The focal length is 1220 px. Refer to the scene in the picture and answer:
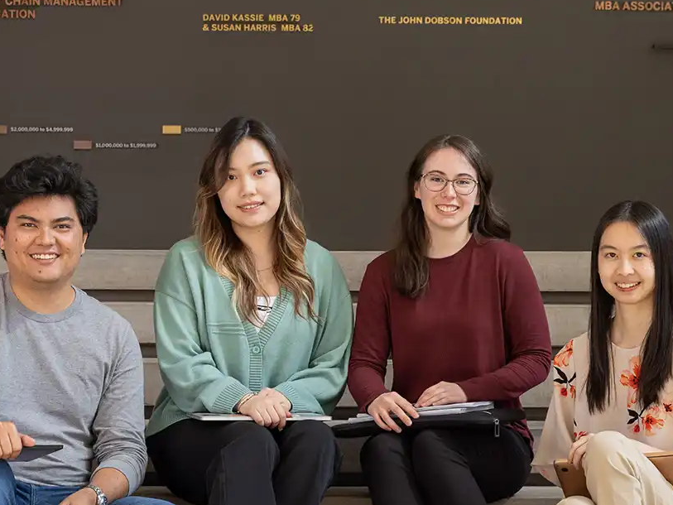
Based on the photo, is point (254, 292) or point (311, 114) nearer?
point (254, 292)

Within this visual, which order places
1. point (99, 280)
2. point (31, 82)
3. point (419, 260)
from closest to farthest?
point (419, 260) → point (99, 280) → point (31, 82)

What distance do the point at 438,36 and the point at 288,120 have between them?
2.68ft

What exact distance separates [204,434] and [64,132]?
362 cm

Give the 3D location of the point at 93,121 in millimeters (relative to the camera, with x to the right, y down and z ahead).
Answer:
(-1157, -626, 5823)

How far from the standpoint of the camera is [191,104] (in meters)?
5.83

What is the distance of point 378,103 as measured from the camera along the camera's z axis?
5864 millimetres

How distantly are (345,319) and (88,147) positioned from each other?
133 inches

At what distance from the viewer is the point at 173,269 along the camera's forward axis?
269cm

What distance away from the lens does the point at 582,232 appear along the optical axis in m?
5.90

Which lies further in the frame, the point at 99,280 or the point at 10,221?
the point at 99,280

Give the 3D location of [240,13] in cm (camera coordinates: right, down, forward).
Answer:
(-46, -114, 583)

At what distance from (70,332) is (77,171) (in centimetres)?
31

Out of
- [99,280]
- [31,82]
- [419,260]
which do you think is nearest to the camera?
[419,260]

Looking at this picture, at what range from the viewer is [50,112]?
583cm

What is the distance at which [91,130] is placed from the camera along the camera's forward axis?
5827mm

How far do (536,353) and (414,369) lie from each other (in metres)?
0.27

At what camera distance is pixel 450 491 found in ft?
7.83

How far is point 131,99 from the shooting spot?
19.1ft

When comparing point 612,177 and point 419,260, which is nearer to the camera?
point 419,260

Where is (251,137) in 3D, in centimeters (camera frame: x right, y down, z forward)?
(-18, -25, 264)

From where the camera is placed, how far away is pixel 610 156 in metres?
5.87

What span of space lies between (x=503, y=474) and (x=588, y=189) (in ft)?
11.5
